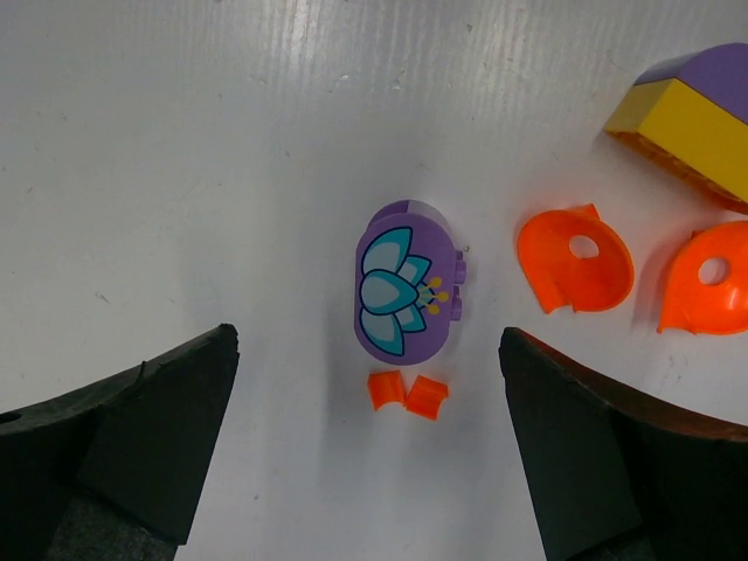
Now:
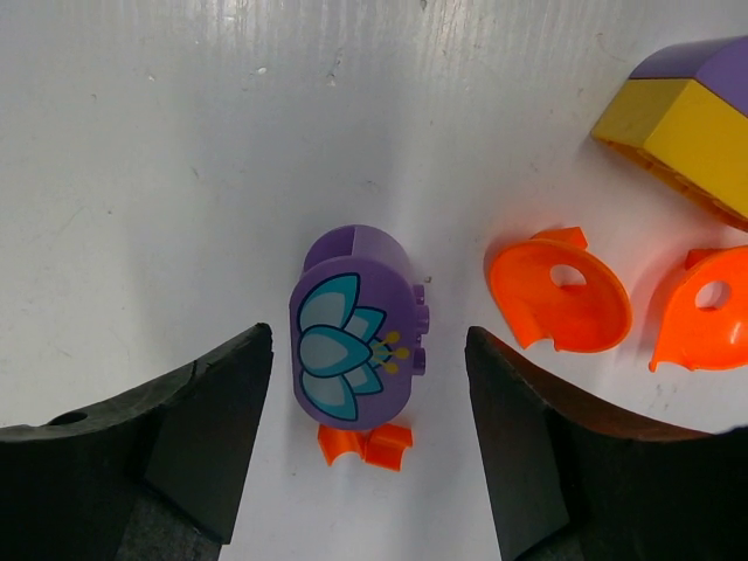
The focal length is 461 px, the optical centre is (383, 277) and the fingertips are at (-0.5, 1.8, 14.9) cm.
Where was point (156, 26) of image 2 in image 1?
[271, 44]
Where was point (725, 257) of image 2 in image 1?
[723, 234]
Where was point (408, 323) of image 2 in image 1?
[449, 270]
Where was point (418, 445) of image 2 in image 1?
[454, 398]
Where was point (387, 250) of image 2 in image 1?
[434, 215]
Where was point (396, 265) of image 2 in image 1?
[441, 224]
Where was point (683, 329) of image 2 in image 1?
[686, 296]
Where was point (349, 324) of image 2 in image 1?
[402, 269]
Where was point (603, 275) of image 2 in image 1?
[613, 242]
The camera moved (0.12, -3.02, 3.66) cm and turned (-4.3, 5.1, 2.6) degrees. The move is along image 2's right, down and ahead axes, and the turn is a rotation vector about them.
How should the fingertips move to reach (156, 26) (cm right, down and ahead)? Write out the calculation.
Match in image 1: (271, 44)
Lens distortion: small
Corrected for the turn = (271, 44) rotated by (4.3, -5.1, -2.6) degrees = (208, -2)
Shift in x = 208 - 156 = 52 px
Pixels from centre = 208 - 383 = -175 px
Depth = (focal length × move right - pixels from centre × move ahead) / shift = (461 × 0.12 - (-175) × 3.66) / 52 = (55.32 - (-640.5)) / 52 = 695.82 / 52 = 13.4 cm
Right of the camera = (x - centre x) × depth / focal length = (156 - 383) × 13.4 / 461 = -6.6 cm
Down from the camera = (y - centre y) × depth / focal length = (26 - 277) × 13.4 / 461 = -7.3 cm
Offset = (right, down, depth) - fingertips = (-6.6, -7.3, 13.4) - (-0.5, 1.8, 14.9) = (-6.1, -9.1, -1.5) cm
If I closed now, would that point be between the fingertips? no
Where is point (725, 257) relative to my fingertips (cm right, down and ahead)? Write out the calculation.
Match in image 1: (723, 234)
Lens distortion: small
Corrected for the turn = (723, 234) rotated by (4.3, -5.1, -2.6) degrees = (664, 189)
Shift in y = 189 - 257 = -68 px
Pixels from centre = 189 - 277 = -88 px
Depth = (focal length × move down - pixels from centre × move ahead) / shift = (461 × (-3.02) - (-88) × 3.66) / (-68) = (-1392.22 - (-322.08)) / (-68) = -1070.14 / (-68) = 15.7 cm
Right of the camera ≈ 11.8 cm
Down from the camera ≈ -0.7 cm
Offset = (right, down, depth) - fingertips = (11.8, -0.7, 15.7) - (-0.5, 1.8, 14.9) = (12.3, -2.5, 0.8) cm
If I closed now, would that point be between the fingertips? no
